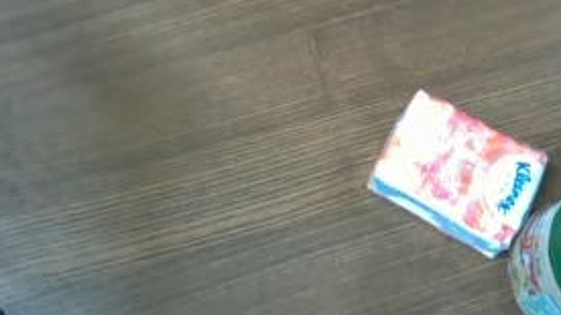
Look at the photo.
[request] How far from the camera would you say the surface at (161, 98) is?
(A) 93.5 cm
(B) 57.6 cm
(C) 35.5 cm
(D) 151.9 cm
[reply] (C) 35.5 cm
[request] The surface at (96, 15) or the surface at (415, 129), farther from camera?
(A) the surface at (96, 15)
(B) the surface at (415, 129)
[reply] (A) the surface at (96, 15)
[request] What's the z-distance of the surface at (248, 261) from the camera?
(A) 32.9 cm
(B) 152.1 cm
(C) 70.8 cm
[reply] (A) 32.9 cm
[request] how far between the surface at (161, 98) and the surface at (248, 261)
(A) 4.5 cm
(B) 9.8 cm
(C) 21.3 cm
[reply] (B) 9.8 cm
